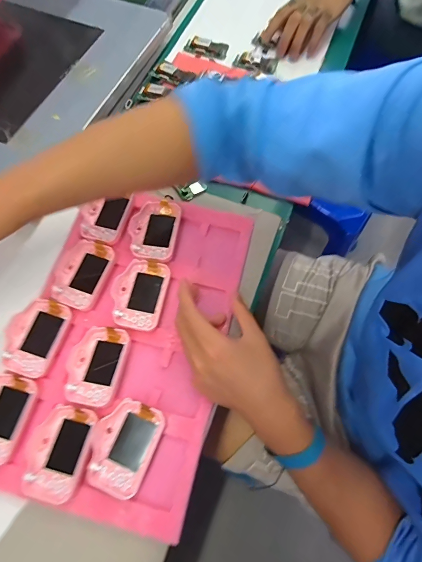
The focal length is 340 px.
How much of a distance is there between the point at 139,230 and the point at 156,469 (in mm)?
278

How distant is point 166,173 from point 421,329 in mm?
274

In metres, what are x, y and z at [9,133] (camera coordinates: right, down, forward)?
(-0.275, -0.201, 0.467)

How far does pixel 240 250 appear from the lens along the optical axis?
43.7 centimetres

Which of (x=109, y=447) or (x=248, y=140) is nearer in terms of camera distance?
(x=248, y=140)

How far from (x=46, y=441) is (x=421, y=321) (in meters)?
0.385

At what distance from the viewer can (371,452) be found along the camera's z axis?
0.417 m

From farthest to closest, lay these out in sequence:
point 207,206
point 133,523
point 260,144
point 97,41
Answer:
1. point 97,41
2. point 207,206
3. point 133,523
4. point 260,144

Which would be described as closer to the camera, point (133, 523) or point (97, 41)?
point (133, 523)

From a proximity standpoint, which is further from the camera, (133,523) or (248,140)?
(133,523)

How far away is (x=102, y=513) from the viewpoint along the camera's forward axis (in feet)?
1.085

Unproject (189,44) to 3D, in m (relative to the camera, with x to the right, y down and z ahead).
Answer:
(-0.037, -0.401, 0.582)

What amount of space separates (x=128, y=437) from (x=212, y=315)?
158 mm

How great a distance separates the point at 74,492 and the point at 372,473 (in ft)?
1.053

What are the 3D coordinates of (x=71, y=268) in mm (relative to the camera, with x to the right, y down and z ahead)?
(-171, -15, 422)

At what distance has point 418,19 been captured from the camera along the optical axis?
0.911 metres

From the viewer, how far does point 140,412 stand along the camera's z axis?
1.182ft

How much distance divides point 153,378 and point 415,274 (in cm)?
28.2

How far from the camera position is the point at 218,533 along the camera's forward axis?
4.482ft

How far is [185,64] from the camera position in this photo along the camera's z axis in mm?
569

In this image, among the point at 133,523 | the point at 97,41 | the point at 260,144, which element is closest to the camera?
the point at 260,144

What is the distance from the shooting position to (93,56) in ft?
1.723

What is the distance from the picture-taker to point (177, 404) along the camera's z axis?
1.233 feet
